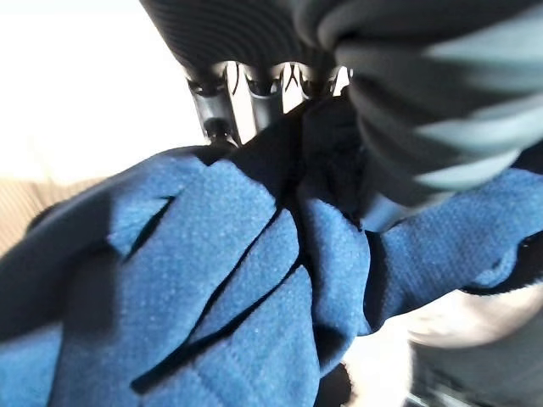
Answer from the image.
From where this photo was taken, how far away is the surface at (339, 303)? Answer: 77 millimetres
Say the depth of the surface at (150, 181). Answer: 66 millimetres
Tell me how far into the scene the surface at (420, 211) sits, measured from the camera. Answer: 71 millimetres
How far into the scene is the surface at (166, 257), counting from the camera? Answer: 61 millimetres
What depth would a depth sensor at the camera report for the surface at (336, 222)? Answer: 77 millimetres
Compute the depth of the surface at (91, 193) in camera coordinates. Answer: 65 millimetres
